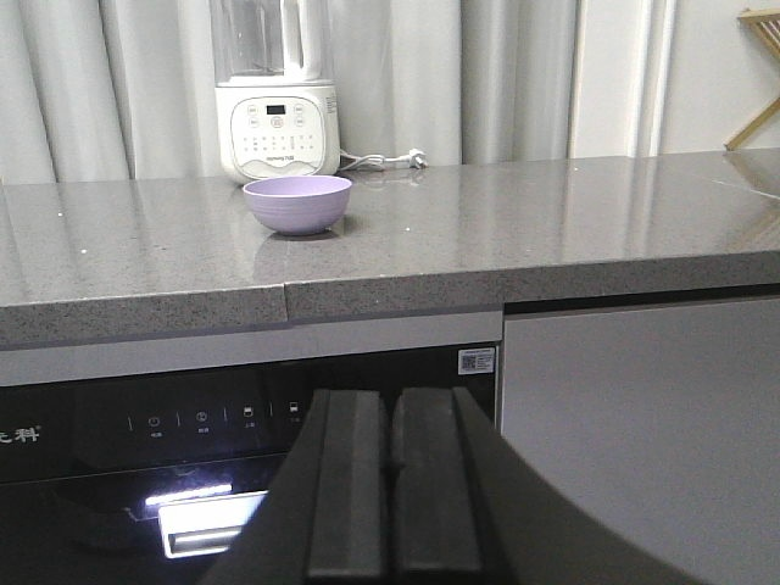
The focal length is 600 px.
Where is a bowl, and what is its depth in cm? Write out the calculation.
Location: (296, 206)
Endpoints: (248, 205), (346, 205)
Size in the image = 346 - 248 = 98 px
Actual size ≈ 11.7 cm
Distance = focal length * actual size / size in the image = 600 * 11.7 / 98 = 71.6 cm
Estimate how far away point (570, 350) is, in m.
0.66
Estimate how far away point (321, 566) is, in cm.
7.0
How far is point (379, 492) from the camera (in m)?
0.09
